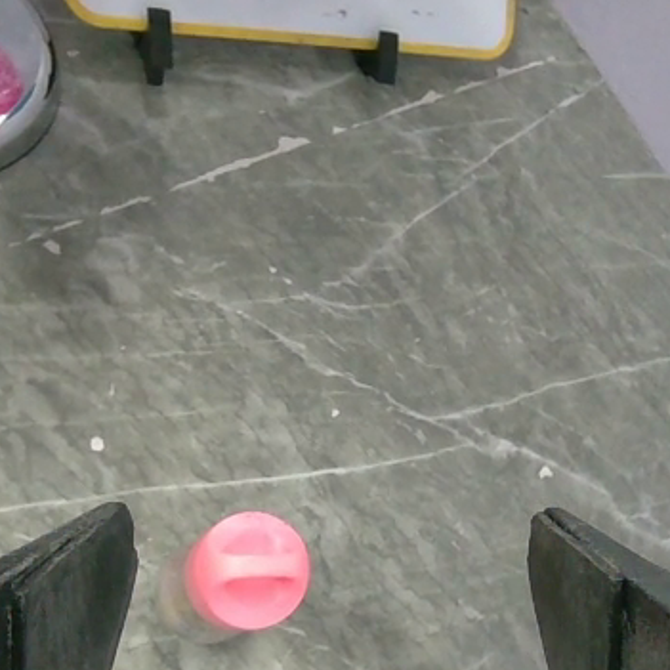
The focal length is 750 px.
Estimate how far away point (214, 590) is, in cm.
25.6
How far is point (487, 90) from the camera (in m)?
0.55
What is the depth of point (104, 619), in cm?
13.2
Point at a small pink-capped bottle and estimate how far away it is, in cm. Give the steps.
Position in the image: (241, 579)
Endpoints: (199, 541), (272, 625)
Apparent size = √((272 - 199)² + (625 - 541)²) = 111 px
Physical size ≈ 4.0 cm
Depth = focal length × physical size / apparent size = 750 × 4.0 / 111 = 27.0 cm
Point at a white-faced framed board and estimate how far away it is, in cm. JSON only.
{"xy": [441, 16], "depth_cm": 50.1}
